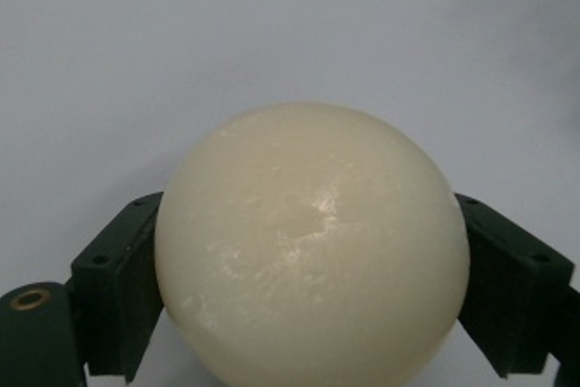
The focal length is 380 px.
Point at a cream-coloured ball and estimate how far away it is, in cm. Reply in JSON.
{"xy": [314, 248], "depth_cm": 6.7}
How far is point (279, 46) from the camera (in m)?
0.18
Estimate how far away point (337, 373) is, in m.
0.06
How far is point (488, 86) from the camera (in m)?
0.17
